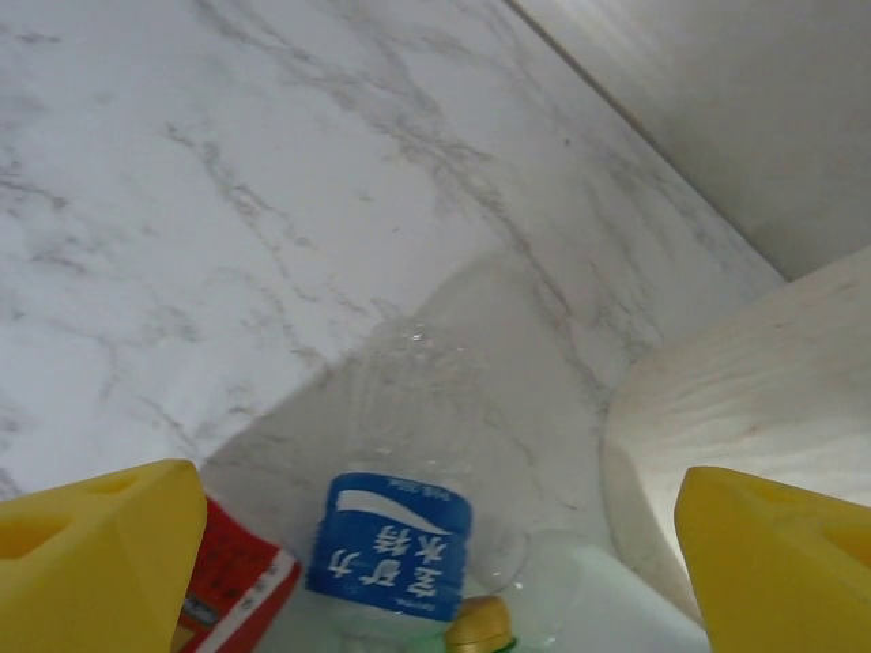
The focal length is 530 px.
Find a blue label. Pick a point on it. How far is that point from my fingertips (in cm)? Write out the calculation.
Where the fingertips would meet: at (439, 490), depth ≈ 9.5 cm
Blue label: at (395, 533), depth ≈ 19.4 cm
Forward = object depth - fingertip depth = 19.4 - 9.5 = 9.9 cm
Right of the fingertips ≈ -1.5 cm
Down from the fingertips ≈ 4.7 cm
Straight-line distance = √(forward² + right² + down²) = √(9.9² + (-1.5)² + 4.7²) = 11.1 cm
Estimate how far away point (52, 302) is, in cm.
22.3
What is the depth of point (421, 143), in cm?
36.0
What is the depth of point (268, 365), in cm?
25.8
